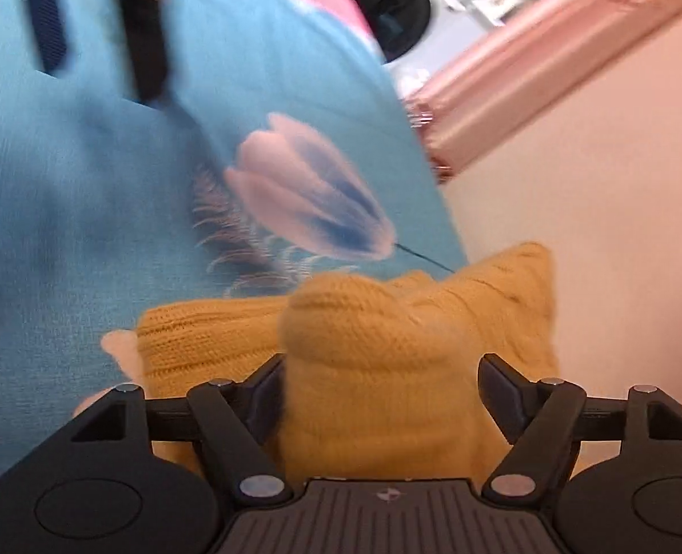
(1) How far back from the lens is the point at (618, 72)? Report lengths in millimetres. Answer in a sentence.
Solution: The depth is 380 mm.
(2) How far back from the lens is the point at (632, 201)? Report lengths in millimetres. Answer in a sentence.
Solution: The depth is 363 mm.
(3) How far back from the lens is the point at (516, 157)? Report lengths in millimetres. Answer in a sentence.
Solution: The depth is 468 mm.
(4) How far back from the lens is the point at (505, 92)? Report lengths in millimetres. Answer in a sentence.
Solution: The depth is 459 mm.
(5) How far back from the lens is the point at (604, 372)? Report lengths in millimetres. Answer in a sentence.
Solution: The depth is 364 mm.
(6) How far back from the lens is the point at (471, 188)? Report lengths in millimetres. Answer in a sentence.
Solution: The depth is 507 mm.
